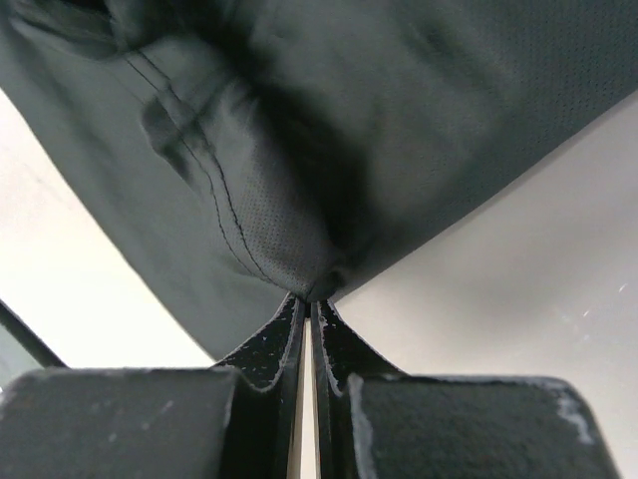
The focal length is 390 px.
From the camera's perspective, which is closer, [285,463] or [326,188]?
[285,463]

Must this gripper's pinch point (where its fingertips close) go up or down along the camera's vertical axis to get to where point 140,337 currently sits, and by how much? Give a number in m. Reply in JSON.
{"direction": "down", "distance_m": 0.049}

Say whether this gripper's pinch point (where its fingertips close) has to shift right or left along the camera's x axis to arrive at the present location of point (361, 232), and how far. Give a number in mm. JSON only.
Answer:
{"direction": "right", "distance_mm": 21}

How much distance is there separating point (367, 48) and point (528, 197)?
76mm

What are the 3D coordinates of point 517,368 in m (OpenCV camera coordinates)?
(0.080, 0.051, 0.157)

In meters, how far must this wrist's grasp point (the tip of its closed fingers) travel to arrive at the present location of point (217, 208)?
0.048

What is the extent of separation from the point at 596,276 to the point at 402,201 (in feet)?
0.232

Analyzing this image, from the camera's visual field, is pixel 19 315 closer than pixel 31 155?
No

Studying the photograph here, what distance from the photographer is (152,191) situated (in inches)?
8.45

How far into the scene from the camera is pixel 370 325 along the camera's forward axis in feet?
0.599

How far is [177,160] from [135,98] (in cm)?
5.6

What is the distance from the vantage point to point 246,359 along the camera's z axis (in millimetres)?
81

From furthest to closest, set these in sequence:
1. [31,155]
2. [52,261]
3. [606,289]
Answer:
[52,261]
[31,155]
[606,289]

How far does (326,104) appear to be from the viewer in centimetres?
15.1

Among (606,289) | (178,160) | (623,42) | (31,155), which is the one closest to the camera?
(623,42)

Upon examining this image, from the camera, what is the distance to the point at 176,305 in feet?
0.790

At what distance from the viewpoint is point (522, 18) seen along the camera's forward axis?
0.113m

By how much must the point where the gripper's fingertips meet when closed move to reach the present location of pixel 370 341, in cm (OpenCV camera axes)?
(2.8, 2.7, 3.7)

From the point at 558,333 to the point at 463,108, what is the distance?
0.295ft

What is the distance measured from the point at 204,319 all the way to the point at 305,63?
6.14 inches

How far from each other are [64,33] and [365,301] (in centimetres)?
18.4

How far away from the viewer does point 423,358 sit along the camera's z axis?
0.577ft

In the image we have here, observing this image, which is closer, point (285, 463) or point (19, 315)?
point (285, 463)

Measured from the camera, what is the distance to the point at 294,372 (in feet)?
0.249

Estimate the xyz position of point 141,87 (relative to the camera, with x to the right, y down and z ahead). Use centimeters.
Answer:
(-7.8, -6.8, 17.0)

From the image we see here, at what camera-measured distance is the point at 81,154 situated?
22.7 cm

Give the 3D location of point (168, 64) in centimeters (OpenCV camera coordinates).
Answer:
(-6.1, -7.2, 15.7)
